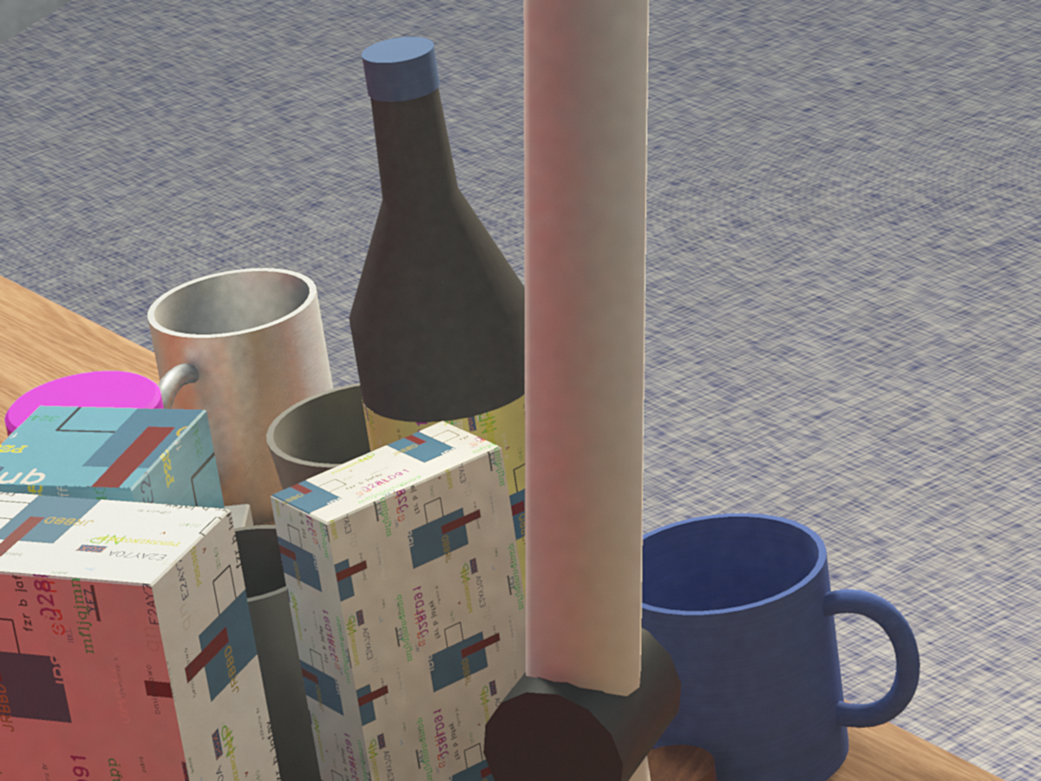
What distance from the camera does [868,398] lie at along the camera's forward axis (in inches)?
159.06

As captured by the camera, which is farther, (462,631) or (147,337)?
(147,337)

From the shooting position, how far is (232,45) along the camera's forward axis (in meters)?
5.34

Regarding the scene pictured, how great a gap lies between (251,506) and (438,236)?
0.34m

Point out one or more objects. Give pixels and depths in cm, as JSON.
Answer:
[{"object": "mug", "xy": [241, 366], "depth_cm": 192.4}]

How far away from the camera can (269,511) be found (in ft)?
6.42

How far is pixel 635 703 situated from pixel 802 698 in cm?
19.2

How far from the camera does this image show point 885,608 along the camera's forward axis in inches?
64.11

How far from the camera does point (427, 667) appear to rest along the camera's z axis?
1.62 m

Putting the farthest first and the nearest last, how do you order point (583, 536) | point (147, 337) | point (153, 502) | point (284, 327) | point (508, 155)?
point (508, 155)
point (147, 337)
point (284, 327)
point (153, 502)
point (583, 536)

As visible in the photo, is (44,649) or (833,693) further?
(833,693)

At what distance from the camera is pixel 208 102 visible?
5.14 metres

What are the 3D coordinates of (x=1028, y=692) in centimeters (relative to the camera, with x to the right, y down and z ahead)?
(43.6, 26.0, 344.7)

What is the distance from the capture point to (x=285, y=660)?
65.25 inches

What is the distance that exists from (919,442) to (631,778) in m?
2.49

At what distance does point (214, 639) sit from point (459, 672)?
0.636 ft

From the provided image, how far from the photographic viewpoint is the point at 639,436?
1416 millimetres

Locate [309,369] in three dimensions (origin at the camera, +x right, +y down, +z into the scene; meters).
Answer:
(-0.102, -0.010, 1.945)
